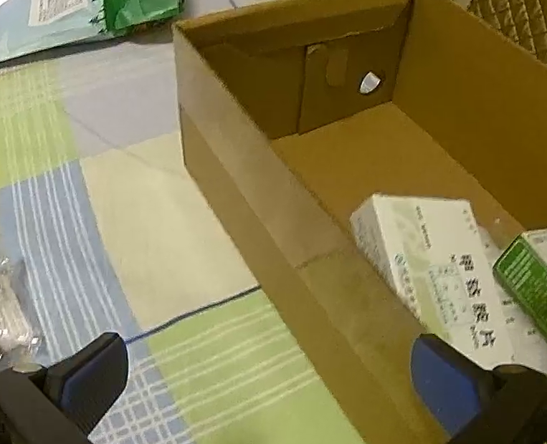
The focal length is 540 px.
(1) the depth at the point at (127, 315)?
Solution: 32.9cm
(2) How much is the distance from the point at (127, 315) to the point at (479, 95)?
Solution: 30.4cm
(3) How far from the camera would you say the point at (342, 362) is?
Solution: 26.4cm
(4) Depth reading at the point at (259, 76)?
Solution: 38.4cm
(5) Is the point at (515, 314) in excess of 40cm from the lens?
Solution: no
(6) What distance is there between the point at (259, 76) and the point at (515, 314)?
Solution: 24.1cm
